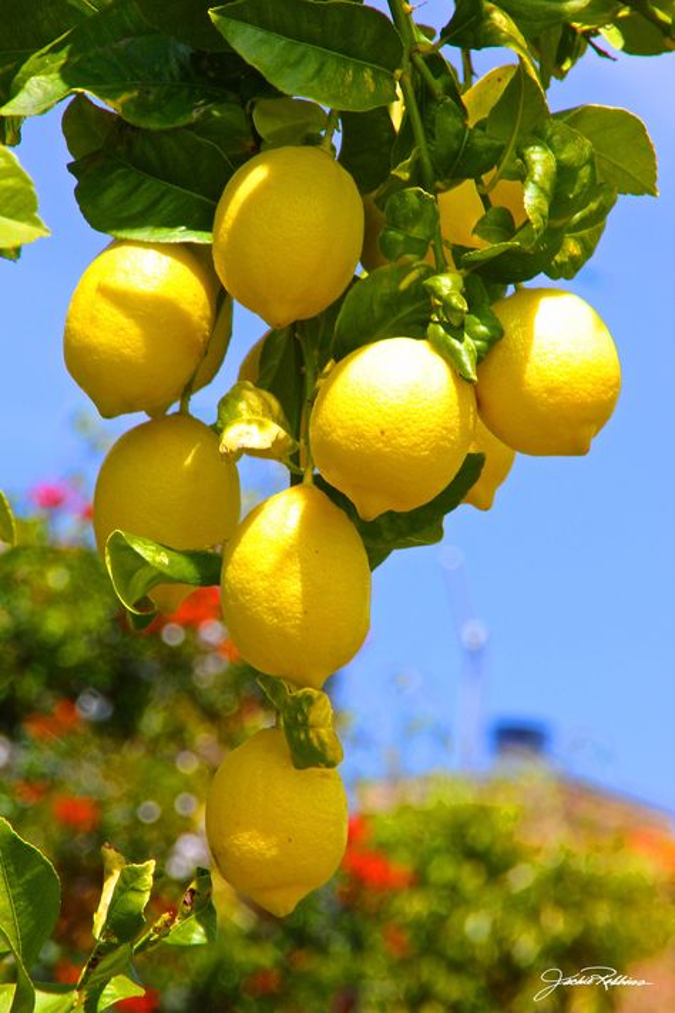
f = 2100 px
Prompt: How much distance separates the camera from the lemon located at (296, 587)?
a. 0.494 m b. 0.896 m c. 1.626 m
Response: b. 0.896 m

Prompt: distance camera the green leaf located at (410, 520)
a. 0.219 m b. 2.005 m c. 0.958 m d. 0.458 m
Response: c. 0.958 m

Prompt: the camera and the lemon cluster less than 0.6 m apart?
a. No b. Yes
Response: a. No

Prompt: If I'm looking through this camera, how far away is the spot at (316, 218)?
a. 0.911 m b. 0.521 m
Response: a. 0.911 m

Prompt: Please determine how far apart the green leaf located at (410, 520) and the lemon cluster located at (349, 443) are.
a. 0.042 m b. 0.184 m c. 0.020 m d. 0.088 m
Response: d. 0.088 m

